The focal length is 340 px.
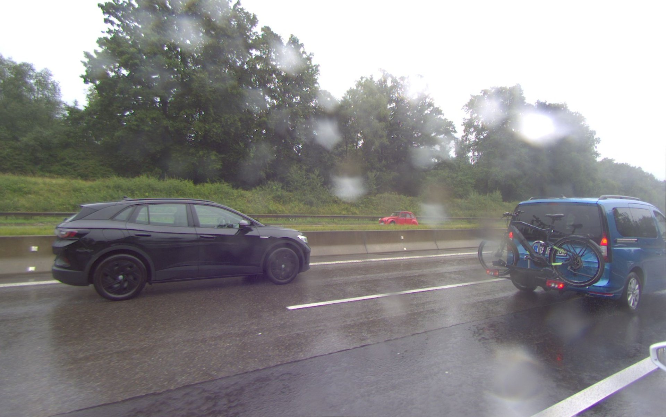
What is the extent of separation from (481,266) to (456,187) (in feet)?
214

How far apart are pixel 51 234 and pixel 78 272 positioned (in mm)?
654

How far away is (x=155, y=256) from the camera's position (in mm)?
5674

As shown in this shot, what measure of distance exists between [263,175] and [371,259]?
36810 mm

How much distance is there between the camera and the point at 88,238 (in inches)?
204

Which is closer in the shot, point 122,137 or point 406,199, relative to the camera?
point 122,137

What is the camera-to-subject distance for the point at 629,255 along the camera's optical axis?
5.37 metres

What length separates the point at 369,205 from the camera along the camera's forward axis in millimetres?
45019

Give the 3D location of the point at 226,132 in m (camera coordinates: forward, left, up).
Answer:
(41.63, 13.33, 9.22)

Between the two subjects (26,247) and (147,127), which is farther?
(147,127)

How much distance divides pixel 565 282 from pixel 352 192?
40.0m

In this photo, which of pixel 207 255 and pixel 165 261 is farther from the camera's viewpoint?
pixel 207 255

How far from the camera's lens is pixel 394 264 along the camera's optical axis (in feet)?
41.7

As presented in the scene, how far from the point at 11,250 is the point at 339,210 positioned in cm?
3734

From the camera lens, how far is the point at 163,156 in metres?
42.5

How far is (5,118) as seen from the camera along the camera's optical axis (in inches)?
1366

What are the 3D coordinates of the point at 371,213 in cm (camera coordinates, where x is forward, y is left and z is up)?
(4012, -424, -31)

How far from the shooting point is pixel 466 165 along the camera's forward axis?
76518mm

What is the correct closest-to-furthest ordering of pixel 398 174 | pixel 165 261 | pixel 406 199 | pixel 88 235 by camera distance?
pixel 88 235 < pixel 165 261 < pixel 406 199 < pixel 398 174

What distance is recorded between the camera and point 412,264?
13.2m

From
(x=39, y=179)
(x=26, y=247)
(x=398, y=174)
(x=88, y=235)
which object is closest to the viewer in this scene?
(x=26, y=247)

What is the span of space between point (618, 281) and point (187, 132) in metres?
39.9

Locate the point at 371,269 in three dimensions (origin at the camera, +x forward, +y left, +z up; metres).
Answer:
(12.12, -1.26, -1.99)
